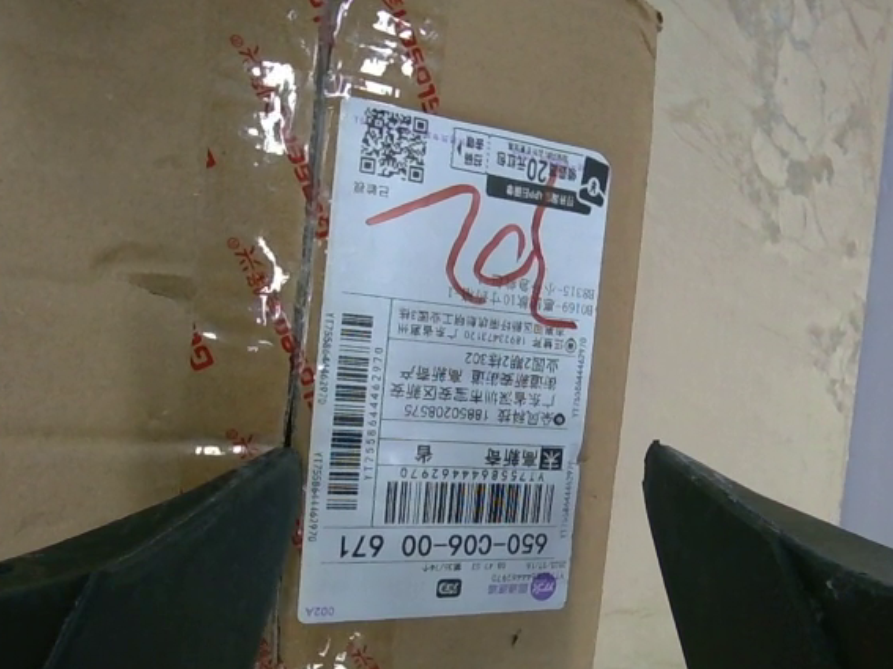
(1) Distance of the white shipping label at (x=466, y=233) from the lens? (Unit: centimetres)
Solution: Estimated at 15.8 centimetres.
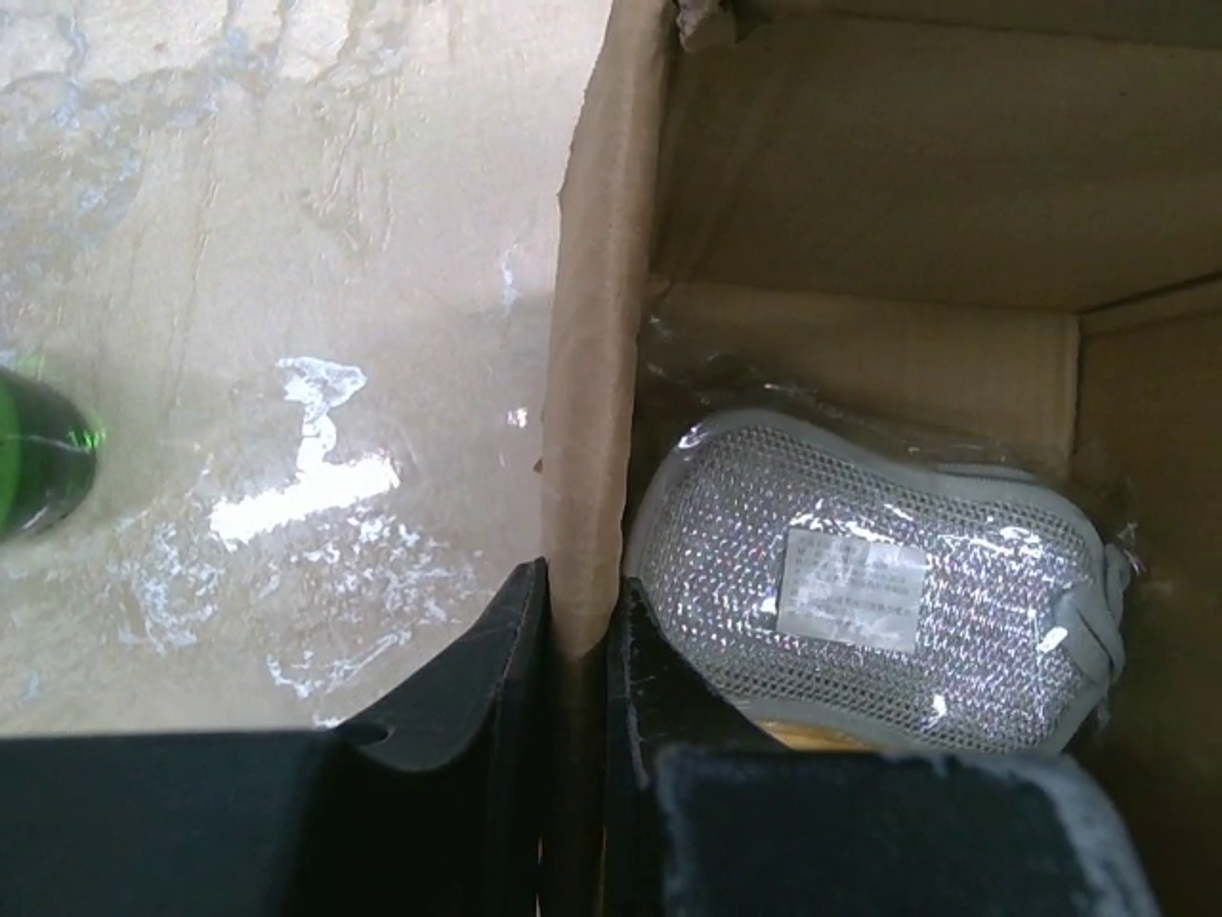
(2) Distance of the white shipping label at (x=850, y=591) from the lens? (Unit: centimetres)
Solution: Estimated at 21.9 centimetres.
